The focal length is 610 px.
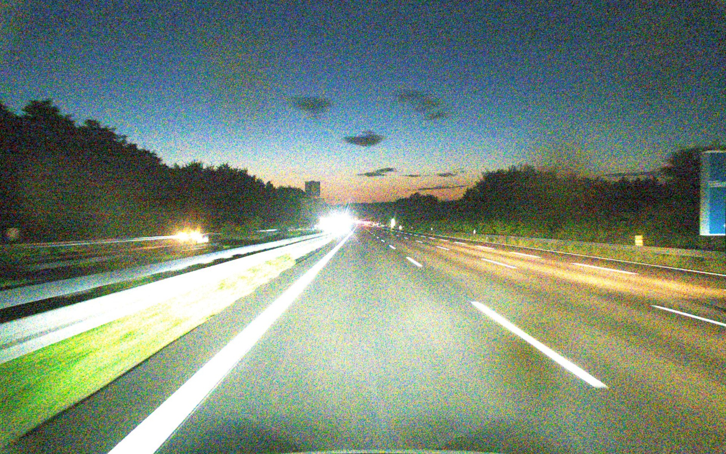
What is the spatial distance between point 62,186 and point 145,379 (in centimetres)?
5923

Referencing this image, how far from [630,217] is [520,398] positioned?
40.5m

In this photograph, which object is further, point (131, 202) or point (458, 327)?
point (131, 202)

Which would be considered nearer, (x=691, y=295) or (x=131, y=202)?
(x=691, y=295)

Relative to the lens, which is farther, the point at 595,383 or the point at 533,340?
the point at 533,340

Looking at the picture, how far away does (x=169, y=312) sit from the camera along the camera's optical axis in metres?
9.63

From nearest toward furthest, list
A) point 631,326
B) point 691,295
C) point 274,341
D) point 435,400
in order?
1. point 435,400
2. point 274,341
3. point 631,326
4. point 691,295

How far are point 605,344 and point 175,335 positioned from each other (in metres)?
5.77

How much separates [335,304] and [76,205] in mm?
53686

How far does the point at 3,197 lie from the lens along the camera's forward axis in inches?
1881

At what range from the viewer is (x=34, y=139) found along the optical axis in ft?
200

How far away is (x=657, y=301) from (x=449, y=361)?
8.20 meters

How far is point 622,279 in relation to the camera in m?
19.2

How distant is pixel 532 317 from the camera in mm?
10561

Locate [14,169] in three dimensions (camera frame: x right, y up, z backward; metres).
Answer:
(-28.17, 4.05, -48.52)

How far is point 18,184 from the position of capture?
4872 cm

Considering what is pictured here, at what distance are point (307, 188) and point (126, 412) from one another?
5228 cm

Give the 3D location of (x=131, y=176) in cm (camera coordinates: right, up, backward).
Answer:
(-3030, 563, -7791)

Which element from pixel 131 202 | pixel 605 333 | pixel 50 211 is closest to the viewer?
pixel 605 333

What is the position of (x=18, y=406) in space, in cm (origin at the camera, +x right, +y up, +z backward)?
(-281, -140, -489)

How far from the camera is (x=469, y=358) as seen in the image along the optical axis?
23.5ft

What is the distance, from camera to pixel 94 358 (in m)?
5.99

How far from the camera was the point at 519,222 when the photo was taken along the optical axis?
68.8 m
